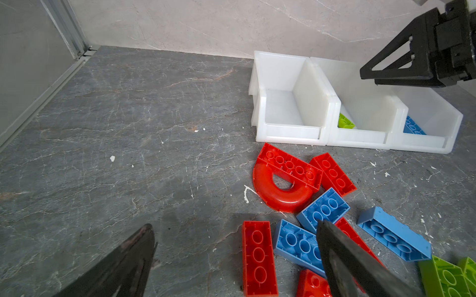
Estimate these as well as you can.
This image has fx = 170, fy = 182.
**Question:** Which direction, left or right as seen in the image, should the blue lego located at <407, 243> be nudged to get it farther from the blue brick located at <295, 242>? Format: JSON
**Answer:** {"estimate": "right"}

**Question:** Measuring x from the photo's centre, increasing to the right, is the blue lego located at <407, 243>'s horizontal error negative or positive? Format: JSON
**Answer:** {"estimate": "positive"}

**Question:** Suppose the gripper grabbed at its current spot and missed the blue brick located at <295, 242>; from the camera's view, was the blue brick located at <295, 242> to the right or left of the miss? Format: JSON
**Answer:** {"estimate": "right"}

